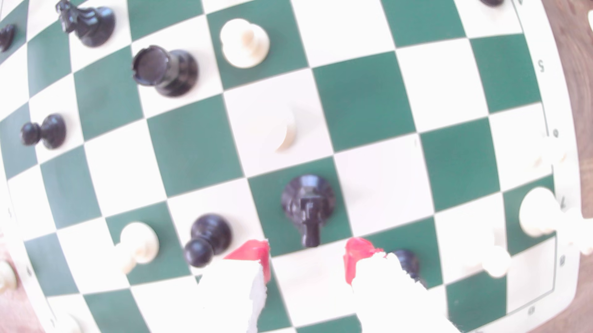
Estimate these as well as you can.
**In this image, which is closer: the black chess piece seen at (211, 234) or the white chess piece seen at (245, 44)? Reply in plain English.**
In the comparison between the black chess piece seen at (211, 234) and the white chess piece seen at (245, 44), the closer to the camera is the white chess piece.

